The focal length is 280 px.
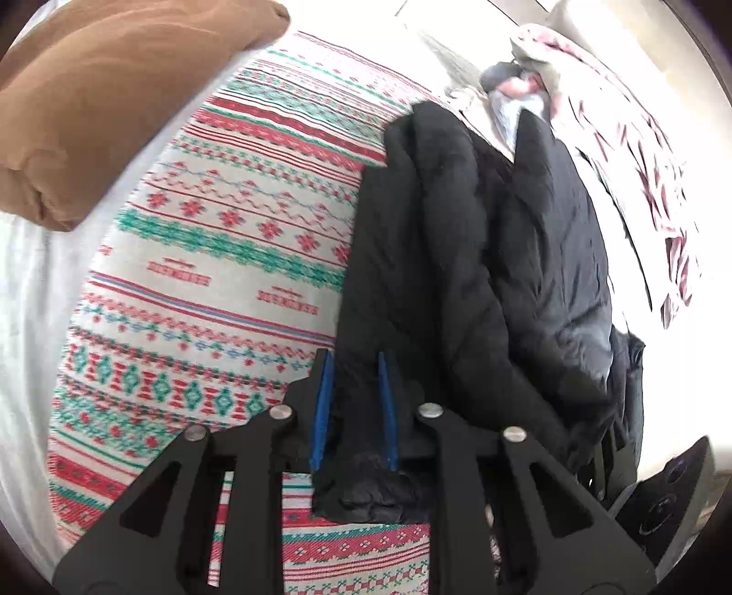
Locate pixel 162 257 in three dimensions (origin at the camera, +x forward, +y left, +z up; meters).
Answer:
(0.143, 0.120, 0.020)

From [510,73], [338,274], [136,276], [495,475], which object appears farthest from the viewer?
[510,73]

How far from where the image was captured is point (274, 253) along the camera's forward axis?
0.183m

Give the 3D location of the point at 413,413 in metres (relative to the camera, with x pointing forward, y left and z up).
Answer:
(0.082, -0.018, -0.039)

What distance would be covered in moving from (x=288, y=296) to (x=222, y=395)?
75 millimetres

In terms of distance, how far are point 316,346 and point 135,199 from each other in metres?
0.165

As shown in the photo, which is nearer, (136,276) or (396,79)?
(136,276)

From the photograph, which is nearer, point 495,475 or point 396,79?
point 495,475

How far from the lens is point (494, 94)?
1.331 feet

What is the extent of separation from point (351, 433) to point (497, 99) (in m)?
0.594

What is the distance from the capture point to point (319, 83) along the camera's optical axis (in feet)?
0.960

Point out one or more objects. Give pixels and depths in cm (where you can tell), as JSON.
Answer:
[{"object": "bed", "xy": [28, 293]}, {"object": "patterned blanket", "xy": [220, 256], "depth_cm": 16.3}]

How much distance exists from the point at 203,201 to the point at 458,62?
115.5cm

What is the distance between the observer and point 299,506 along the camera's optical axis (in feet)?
0.431

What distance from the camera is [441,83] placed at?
1.742 ft

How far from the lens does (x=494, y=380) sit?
122 mm

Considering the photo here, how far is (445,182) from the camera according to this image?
16.7 centimetres

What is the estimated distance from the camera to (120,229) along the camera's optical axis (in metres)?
0.132
